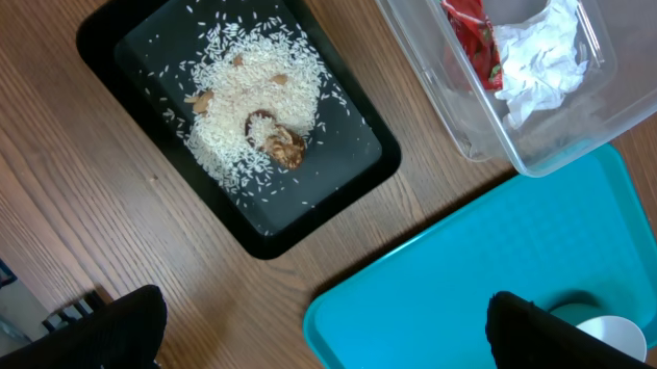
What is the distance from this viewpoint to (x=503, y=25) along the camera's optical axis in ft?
1.064

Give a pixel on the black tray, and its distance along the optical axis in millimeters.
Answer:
(129,49), 323 millimeters

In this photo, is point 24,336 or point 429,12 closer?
point 429,12

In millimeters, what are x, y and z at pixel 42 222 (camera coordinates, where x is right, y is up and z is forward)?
(-302, -41, 353)

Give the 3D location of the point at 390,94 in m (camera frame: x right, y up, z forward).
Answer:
(0.066, 0.095, 0.354)

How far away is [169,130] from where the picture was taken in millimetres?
342

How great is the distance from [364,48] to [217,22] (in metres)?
0.146

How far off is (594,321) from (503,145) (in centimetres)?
28.1

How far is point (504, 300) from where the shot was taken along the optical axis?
88 mm

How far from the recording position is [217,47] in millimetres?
328

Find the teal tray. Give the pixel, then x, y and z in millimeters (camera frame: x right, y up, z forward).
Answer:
(462, 278), at (162, -113, 406)

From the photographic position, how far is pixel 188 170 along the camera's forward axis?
0.348 metres

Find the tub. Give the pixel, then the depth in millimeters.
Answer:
(462, 111), 356 millimeters

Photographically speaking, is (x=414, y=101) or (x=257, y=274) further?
(x=257, y=274)

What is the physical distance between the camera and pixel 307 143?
35.7cm

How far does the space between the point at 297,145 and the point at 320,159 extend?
32mm

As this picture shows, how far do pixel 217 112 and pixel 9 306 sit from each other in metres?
0.316

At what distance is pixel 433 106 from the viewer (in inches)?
14.17

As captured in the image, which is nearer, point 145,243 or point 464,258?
point 145,243

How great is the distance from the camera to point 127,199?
0.355 meters
